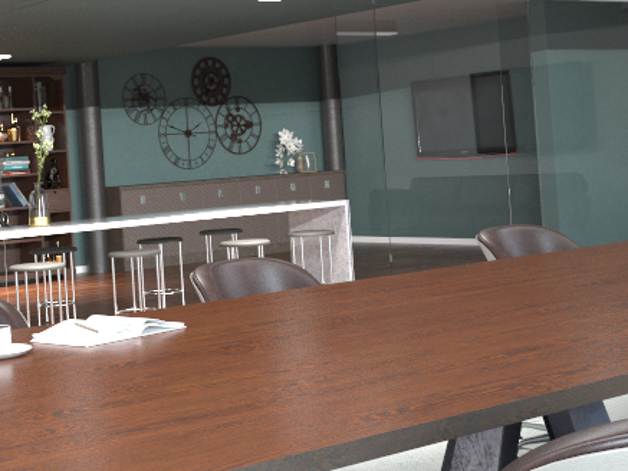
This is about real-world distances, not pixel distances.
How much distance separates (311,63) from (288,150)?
1.04 metres

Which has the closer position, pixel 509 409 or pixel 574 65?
pixel 509 409

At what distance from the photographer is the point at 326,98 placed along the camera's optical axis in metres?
14.3

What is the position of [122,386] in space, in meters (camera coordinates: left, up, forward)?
(0.31, -0.24, 2.06)

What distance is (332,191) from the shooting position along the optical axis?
14060 millimetres

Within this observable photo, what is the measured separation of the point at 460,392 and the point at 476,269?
1.78m

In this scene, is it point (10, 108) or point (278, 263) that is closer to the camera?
point (278, 263)

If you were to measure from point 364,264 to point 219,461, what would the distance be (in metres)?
5.29

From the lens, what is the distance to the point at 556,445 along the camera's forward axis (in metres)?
1.44

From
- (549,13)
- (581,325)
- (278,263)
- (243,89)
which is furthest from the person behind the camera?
(243,89)

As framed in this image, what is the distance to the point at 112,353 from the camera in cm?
241

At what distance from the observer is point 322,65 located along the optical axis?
1429cm

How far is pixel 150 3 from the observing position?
774cm

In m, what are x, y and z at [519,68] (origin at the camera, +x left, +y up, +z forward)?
(-1.20, 0.99, 7.63)

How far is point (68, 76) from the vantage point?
12258mm

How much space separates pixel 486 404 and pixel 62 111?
1025 centimetres

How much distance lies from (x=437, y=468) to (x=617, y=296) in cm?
158

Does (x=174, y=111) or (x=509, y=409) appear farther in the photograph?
(x=174, y=111)

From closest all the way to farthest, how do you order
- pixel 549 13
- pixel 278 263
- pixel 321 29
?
pixel 278 263, pixel 549 13, pixel 321 29

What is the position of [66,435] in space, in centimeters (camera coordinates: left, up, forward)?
(33, -27, 171)

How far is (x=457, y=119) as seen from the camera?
23.9ft

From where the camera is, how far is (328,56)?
14258mm

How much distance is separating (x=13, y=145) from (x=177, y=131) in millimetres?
1982
